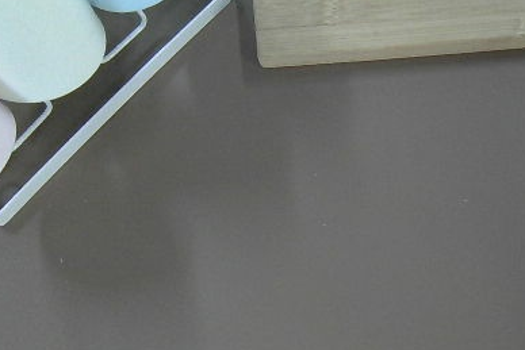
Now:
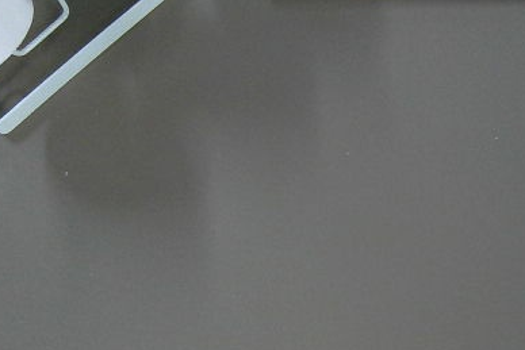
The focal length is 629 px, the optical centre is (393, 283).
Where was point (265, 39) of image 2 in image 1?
[241, 118]
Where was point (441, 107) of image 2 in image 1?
[411, 173]
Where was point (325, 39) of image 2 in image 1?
[297, 114]
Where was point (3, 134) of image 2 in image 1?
[0, 226]
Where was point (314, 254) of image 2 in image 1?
[298, 323]
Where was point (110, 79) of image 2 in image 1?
[96, 166]
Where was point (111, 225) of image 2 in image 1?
[106, 306]
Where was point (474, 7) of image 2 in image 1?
[438, 73]
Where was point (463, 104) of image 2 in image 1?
[432, 169]
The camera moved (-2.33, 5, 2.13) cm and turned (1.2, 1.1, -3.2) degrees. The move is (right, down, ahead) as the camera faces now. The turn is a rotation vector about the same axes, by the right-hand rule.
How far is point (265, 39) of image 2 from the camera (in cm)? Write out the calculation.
In image 1: (241, 118)
Lens distortion: small
Corrected for the turn = (241, 118) rotated by (-1.2, -1.1, 3.2) degrees = (238, 123)
Parallax in y = 123 - 39 = 84 px
Pixels from centre = 123 - 283 = -160 px
Depth = (focal length * move down - pixels from centre * move ahead) / parallax = (629 * 5 - (-160) * 2.13) / 84 = (3145 - (-340.8)) / 84 = 3485.8 / 84 = 41.5 cm
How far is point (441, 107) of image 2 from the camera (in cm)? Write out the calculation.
In image 1: (411, 173)
Lens distortion: small
Corrected for the turn = (411, 173) rotated by (-1.2, -1.1, 3.2) degrees = (405, 187)
Parallax in y = 187 - 107 = 80 px
Pixels from centre = 187 - 283 = -96 px
Depth = (focal length * move down - pixels from centre * move ahead) / parallax = (629 * 5 - (-96) * 2.13) / 80 = (3145 - (-204.48)) / 80 = 3349.48 / 80 = 41.9 cm
